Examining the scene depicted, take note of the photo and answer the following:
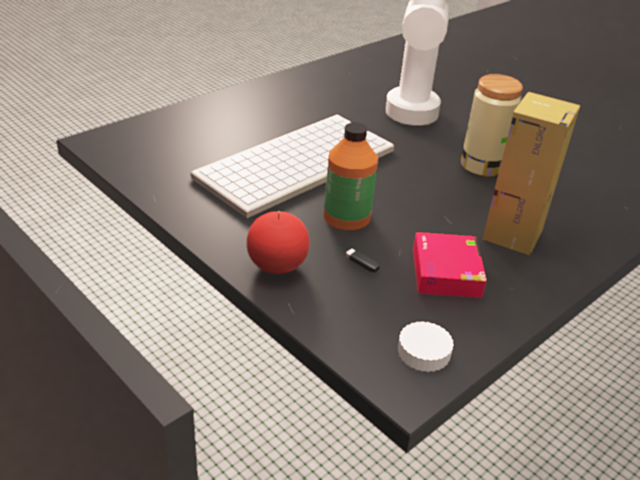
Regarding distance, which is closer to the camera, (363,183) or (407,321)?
(407,321)

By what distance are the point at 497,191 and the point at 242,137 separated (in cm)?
43.8

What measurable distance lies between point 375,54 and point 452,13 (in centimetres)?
295.6

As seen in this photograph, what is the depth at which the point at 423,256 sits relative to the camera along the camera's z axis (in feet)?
2.935

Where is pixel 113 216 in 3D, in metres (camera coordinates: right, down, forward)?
(-0.683, -0.078, 2.382)

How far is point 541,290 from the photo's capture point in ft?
2.954

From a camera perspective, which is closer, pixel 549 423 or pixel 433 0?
pixel 433 0

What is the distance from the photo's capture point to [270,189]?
1.016m

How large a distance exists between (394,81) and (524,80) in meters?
0.264

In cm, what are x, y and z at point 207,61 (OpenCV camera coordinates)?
(-53.7, -85.2, 343.6)

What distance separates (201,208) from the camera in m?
0.998

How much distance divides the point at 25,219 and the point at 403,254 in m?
1.759

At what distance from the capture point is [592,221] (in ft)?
3.387

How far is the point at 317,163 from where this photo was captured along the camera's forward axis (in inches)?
42.76

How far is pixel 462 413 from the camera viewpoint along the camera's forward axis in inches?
70.97

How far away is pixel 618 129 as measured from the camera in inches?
50.13

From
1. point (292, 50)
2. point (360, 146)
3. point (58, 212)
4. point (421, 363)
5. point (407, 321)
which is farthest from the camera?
point (292, 50)
